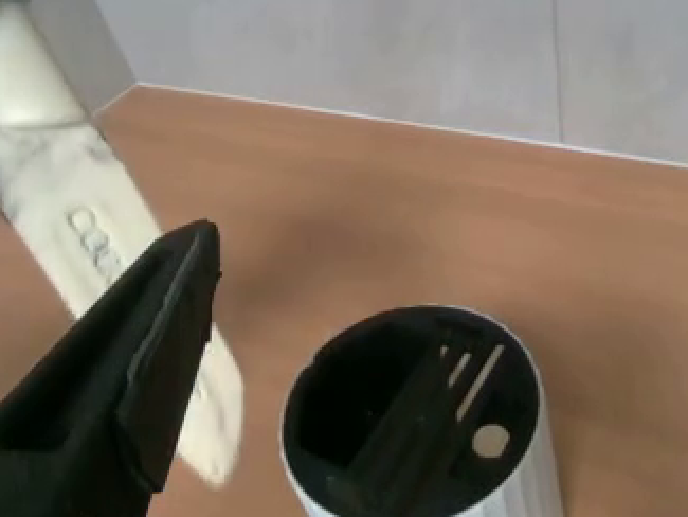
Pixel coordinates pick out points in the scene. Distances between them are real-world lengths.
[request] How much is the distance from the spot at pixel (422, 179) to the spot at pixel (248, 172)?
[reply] 27.2 cm
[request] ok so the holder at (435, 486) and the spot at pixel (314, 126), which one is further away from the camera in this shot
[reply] the spot at pixel (314, 126)
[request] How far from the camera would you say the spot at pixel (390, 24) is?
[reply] 88.0 cm
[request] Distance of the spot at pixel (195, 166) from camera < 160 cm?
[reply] yes
